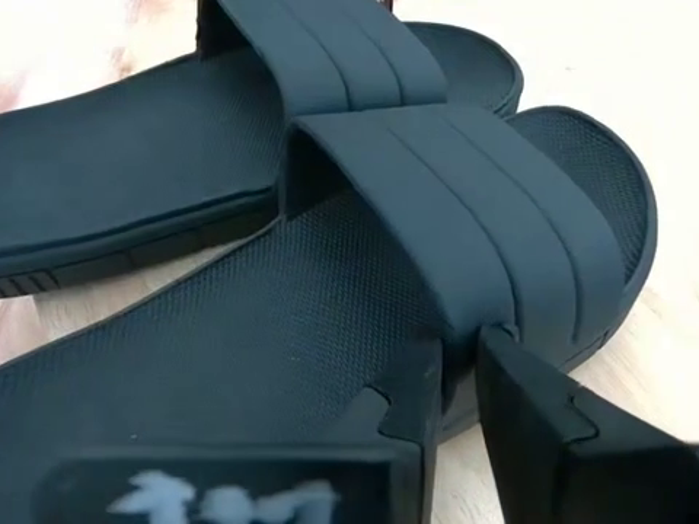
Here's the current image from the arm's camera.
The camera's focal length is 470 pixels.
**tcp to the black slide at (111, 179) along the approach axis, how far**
About 2.6 inches along the axis.

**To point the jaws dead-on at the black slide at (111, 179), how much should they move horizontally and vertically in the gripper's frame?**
Move 4.5 inches to the left and 1.1 inches up.

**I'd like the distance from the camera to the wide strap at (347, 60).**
6.3 inches from the camera.

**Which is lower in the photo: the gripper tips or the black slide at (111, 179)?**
In the photo, the gripper tips appear lower than the black slide at (111, 179).

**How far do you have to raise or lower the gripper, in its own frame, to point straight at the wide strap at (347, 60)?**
The up/down offset of the wide strap at (347, 60) from the tool axis, in the gripper's own frame, is 2.6 inches up.

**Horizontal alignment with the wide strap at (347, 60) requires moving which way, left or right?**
The answer is left.

